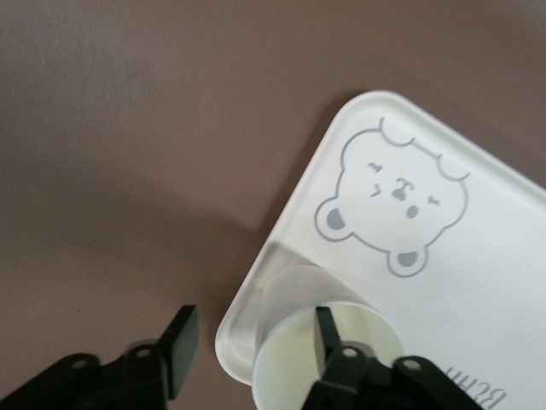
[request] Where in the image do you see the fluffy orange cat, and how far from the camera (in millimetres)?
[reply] I can't answer that: there isn't a fluffy orange cat in the photo.
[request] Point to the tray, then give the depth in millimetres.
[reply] [444, 282], 247 millimeters
